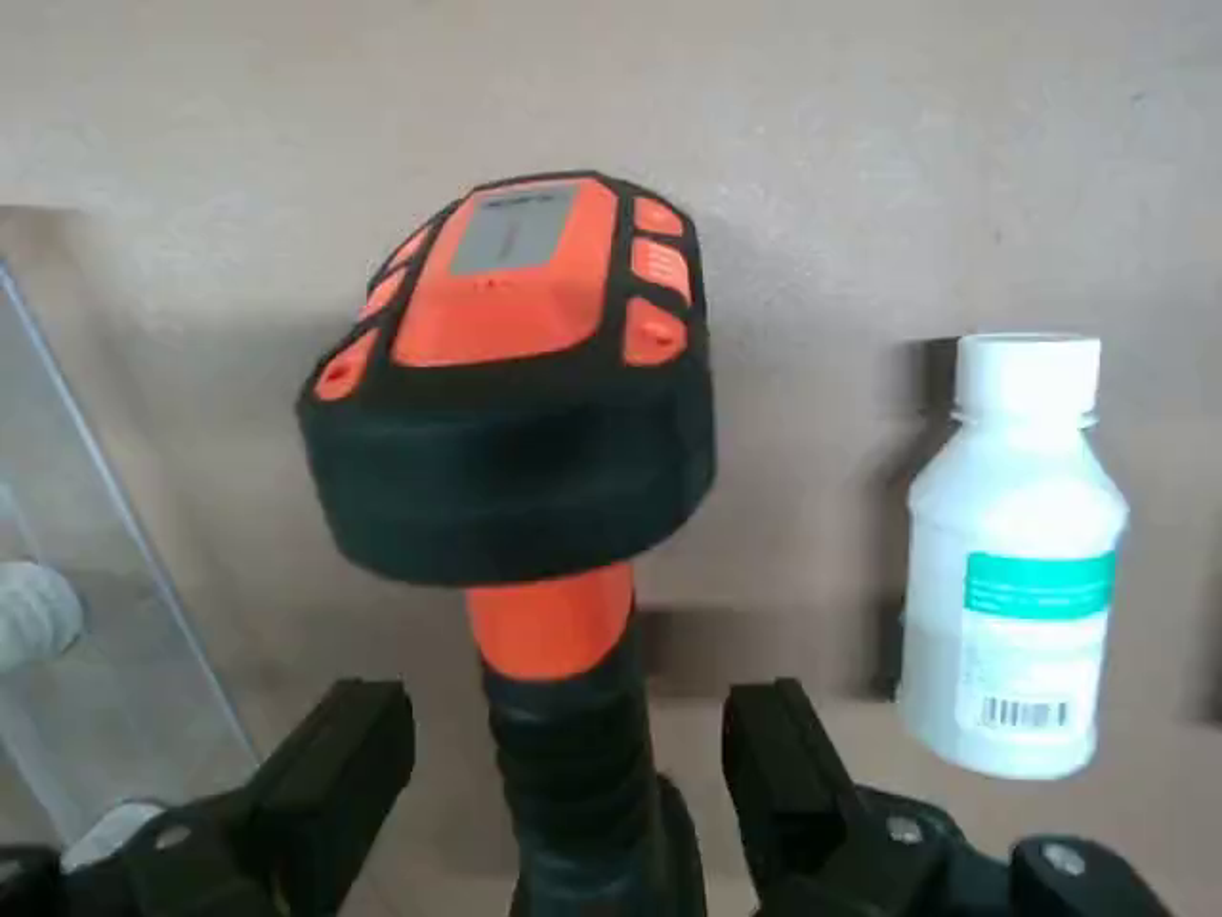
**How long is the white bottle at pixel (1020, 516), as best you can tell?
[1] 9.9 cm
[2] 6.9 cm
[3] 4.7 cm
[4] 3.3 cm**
1

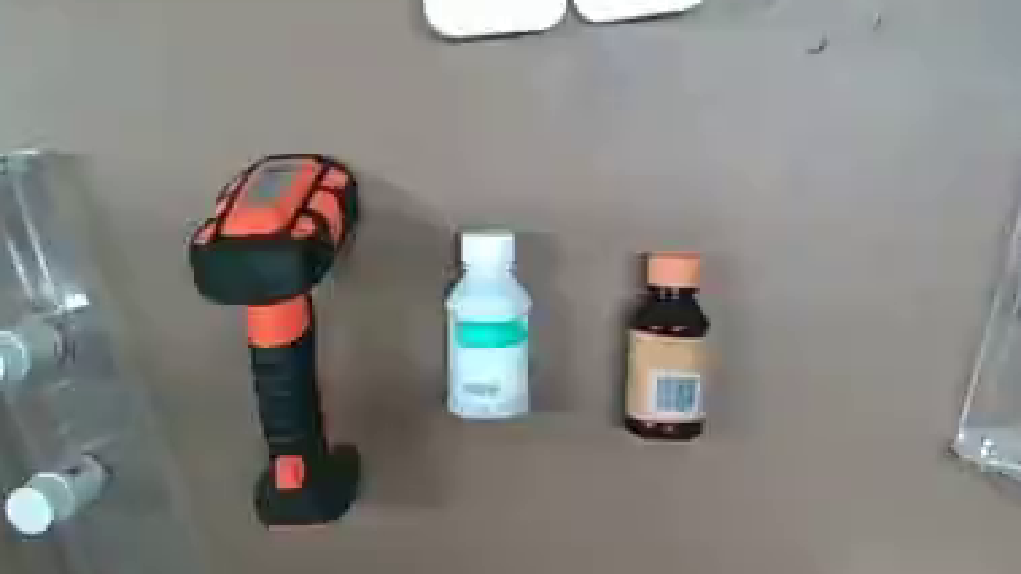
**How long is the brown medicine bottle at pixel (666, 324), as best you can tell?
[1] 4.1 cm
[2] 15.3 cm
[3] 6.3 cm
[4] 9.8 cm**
4

